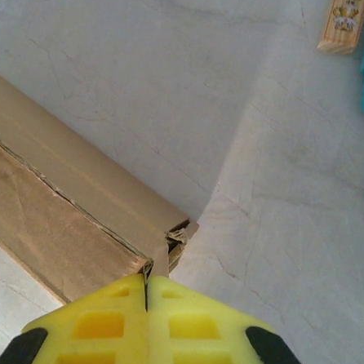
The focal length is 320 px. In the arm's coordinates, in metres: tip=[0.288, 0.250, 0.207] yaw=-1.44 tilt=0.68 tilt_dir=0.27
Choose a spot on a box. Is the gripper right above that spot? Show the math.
Box: at (6, 148)
Where the gripper would land: (170, 260)
Offset right in the picture ~ -0.065 m
Offset up in the picture ~ 0.057 m
Picture right, in the arm's axes = (cos(yaw), sin(yaw)) = (cos(-1.44), sin(-1.44)) = (0.130, -0.991)
Picture up, in the arm's axes = (-sin(yaw), cos(yaw)) = (0.991, 0.130)
Move = offset right * picture right + offset up * picture up = -0.065 * (0.130, -0.991) + 0.057 * (0.991, 0.130) = (0.048, 0.072) m
Target = tip + move = (0.288, 0.250) + (0.048, 0.072) = (0.336, 0.322) m
Distance to move = sqrt(0.048**2 + 0.072**2) = 0.087 m
Lined up (within 0.02 m)? 0.087 >= 0.02, so no
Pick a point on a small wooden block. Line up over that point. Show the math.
Small wooden block: at (345, 19)
Where the gripper would land: (170, 260)
Offset right in the picture ~ 0.162 m
Offset up in the picture ~ 0.208 m
Picture right, in the arm's axes = (cos(yaw), sin(yaw)) = (cos(-1.44), sin(-1.44)) = (0.130, -0.991)
Picture up, in the arm's axes = (-sin(yaw), cos(yaw)) = (0.991, 0.130)
Move = offset right * picture right + offset up * picture up = 0.162 * (0.130, -0.991) + 0.208 * (0.991, 0.130) = (0.227, -0.134) m
Target = tip + move = (0.288, 0.250) + (0.227, -0.134) = (0.515, 0.116) m
Distance to move = sqrt(0.227**2 + (-0.134)**2) = 0.264 m
Already lined up (within 0.02 m)? 0.264 >= 0.02, so no
